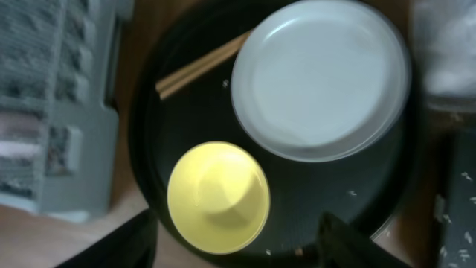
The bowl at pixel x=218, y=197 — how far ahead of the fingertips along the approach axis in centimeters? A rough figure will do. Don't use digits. seventeen centimetres
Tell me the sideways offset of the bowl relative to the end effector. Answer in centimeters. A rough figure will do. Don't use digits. two centimetres to the left
